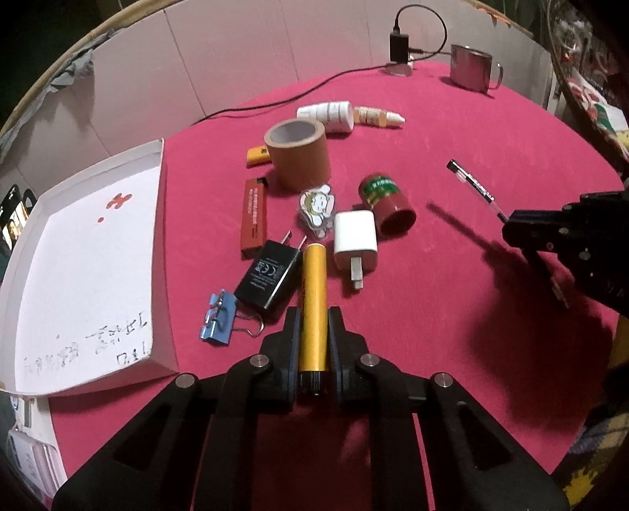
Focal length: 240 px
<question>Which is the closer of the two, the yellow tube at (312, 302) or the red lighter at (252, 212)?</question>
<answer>The yellow tube is nearer the lens.</answer>
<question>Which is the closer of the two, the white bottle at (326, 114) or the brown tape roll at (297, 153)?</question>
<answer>The brown tape roll is nearer the lens.</answer>
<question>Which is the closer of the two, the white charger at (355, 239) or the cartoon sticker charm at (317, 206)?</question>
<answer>The white charger is nearer the lens.</answer>
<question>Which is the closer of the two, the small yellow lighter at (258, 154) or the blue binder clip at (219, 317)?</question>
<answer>The blue binder clip is nearer the lens.</answer>
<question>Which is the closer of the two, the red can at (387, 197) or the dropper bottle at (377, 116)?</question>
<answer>The red can is nearer the lens.</answer>
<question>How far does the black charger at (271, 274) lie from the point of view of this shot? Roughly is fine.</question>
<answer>About 14 centimetres from the camera.</answer>
